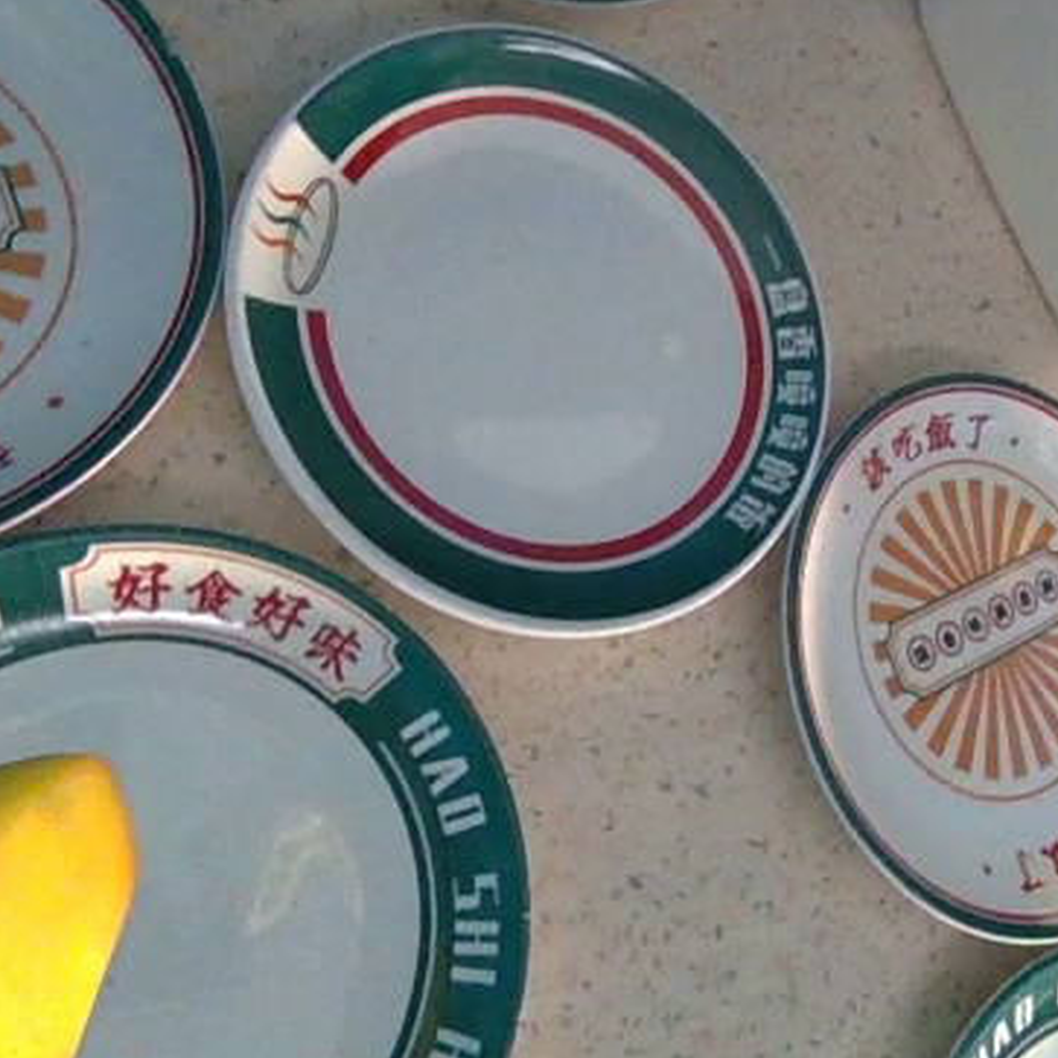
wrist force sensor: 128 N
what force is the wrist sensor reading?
128 N
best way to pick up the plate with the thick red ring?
Grip it gently by the rim and keep it level.
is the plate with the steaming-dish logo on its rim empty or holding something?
It's empty.
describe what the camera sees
Several white plates with green rims, red trim and Chinese lettering sit on a speckled beige surface, with a smooth yellow object at the lower left edge.
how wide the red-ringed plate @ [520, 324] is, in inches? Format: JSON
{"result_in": 7.0}
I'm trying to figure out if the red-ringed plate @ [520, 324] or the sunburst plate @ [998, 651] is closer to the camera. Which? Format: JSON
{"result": "red-ringed plate"}
